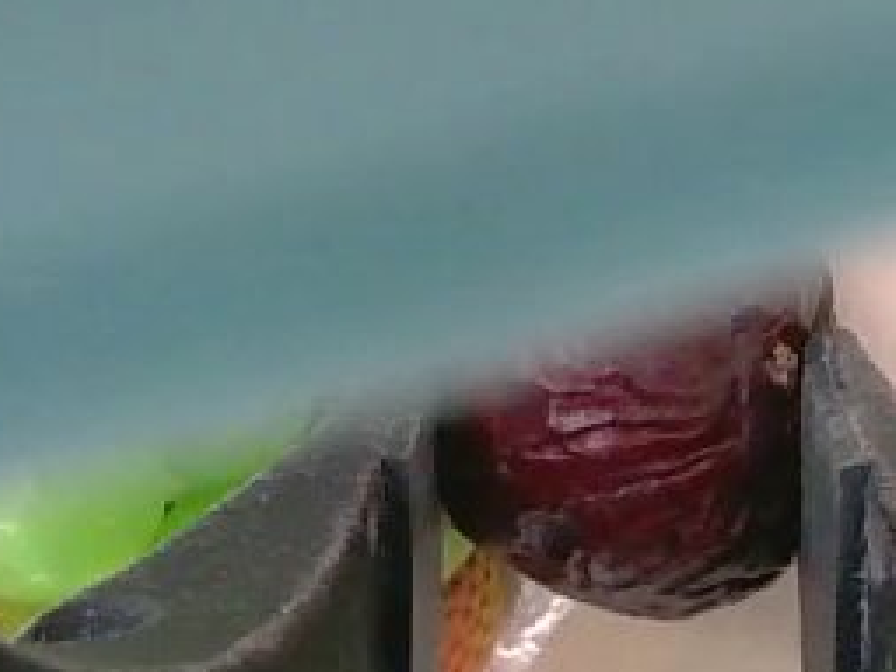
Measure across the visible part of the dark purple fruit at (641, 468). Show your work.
Real span: about 2.6 cm
Edges: (610, 356), (682, 616)
Span in the image = sqrt((682 - 610)^2 + (616 - 356)^2) = 270 px
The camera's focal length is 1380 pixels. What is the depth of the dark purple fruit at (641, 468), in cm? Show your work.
Depth = focal length * real span / span in the image = 1380 * 2.6 / 270 = 13.3 cm
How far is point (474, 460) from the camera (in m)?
0.104
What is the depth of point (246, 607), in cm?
7.5
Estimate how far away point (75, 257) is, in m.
0.146
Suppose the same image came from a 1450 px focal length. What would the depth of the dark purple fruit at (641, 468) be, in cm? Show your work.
Depth = focal length * real span / span in the image = 1450 * 2.6 / 270 = 14.0 cm
